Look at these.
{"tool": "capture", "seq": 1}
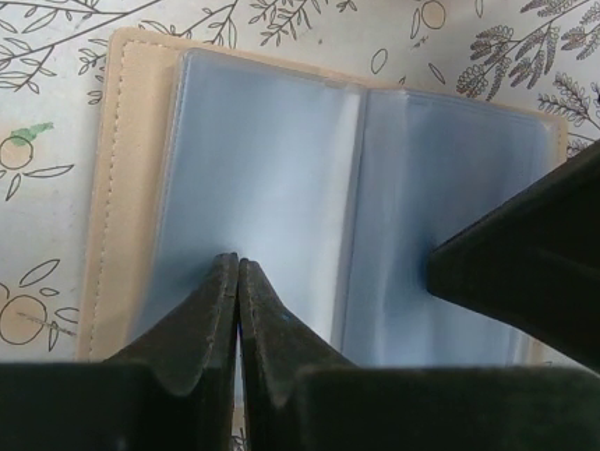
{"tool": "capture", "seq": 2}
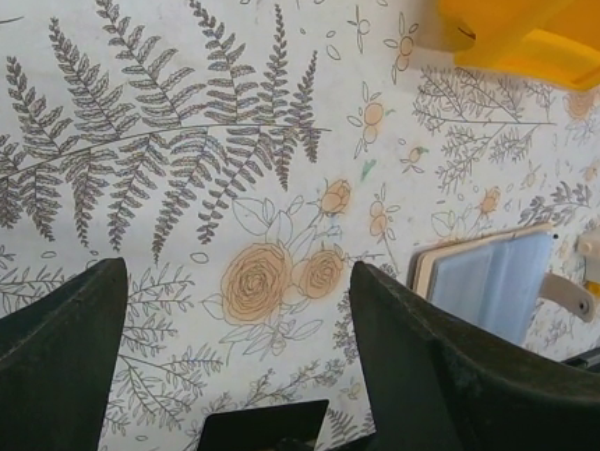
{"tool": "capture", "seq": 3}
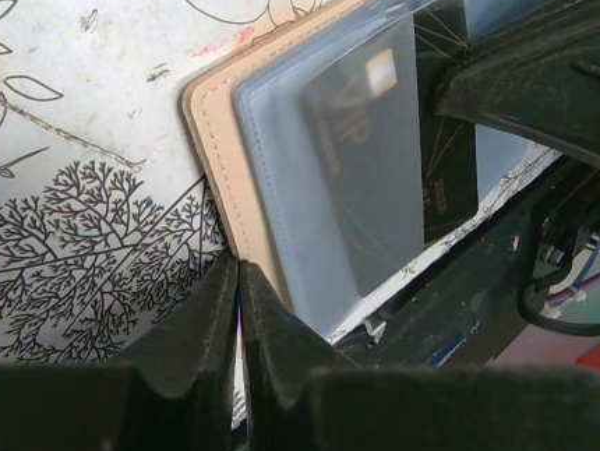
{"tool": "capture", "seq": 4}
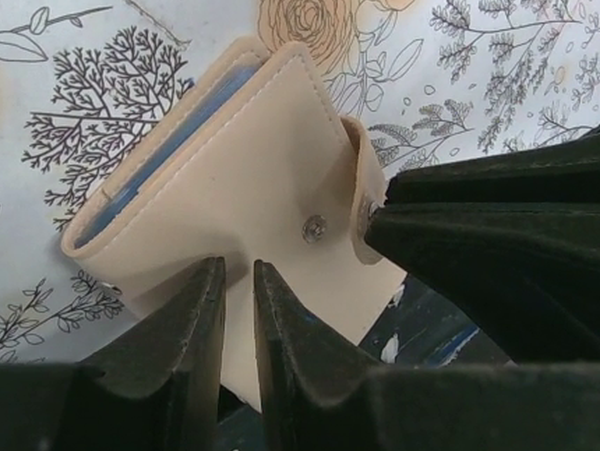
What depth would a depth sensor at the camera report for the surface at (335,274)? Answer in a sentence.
Its depth is about 180 millimeters.
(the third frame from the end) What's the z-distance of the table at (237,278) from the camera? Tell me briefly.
Close to 243 millimeters.
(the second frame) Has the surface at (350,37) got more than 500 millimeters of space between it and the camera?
no
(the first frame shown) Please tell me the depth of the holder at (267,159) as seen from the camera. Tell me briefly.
Roughly 152 millimeters from the viewpoint.
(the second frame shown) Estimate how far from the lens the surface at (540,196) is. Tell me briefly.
Depth: 406 millimeters.
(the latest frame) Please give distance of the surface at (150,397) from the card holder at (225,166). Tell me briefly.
Approximately 99 millimeters.
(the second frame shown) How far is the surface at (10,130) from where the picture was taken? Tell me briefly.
Roughly 162 millimeters.
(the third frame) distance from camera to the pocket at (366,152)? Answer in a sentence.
That's 157 millimeters.
